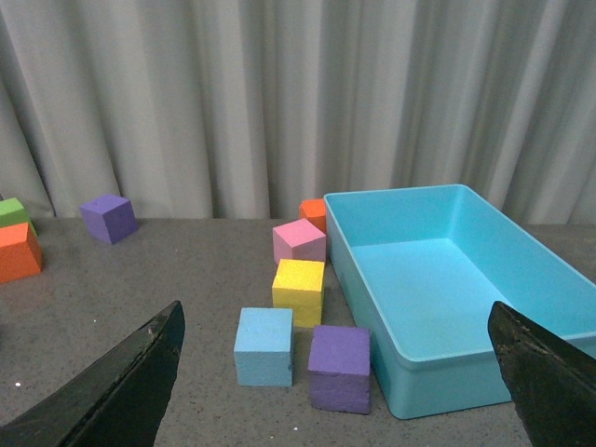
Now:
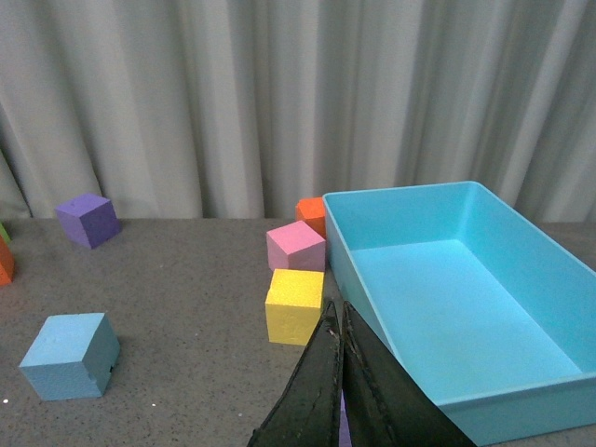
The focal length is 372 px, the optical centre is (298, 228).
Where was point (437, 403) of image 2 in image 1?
[418, 360]
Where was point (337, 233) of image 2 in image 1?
[337, 230]
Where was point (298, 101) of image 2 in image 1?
[302, 110]
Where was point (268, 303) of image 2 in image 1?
[275, 287]
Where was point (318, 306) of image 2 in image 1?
[318, 290]
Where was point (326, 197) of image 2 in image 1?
[327, 198]
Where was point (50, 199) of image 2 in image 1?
[74, 199]
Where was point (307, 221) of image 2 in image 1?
[310, 219]
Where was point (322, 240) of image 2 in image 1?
[323, 236]
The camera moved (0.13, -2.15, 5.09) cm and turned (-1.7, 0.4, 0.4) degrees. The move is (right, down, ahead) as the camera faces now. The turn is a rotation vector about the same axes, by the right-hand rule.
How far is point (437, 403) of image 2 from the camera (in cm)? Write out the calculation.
In image 1: (418, 360)
Lens distortion: small
With the camera's turn undone = (418, 360) rotated by (1.7, -0.4, -0.4) degrees = (415, 347)
Parallax in y = 347 - 403 = -56 px
Pixels from centre = 347 - 228 = 119 px
Depth = (focal length × move down - pixels from centre × move ahead) / parallax = (372 × (-2.15) - 119 × 5.09) / (-56) = (-799.8 - 605.71) / (-56) = -1405.51 / (-56) = 25.1 cm
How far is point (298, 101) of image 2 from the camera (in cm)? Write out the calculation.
In image 1: (302, 110)
Lens distortion: small
With the camera's turn undone = (302, 110) rotated by (1.7, -0.4, -0.4) degrees = (299, 98)
Parallax in y = 98 - 101 = -3 px, too small to triangulate
Depth ≈ 57.3 cm
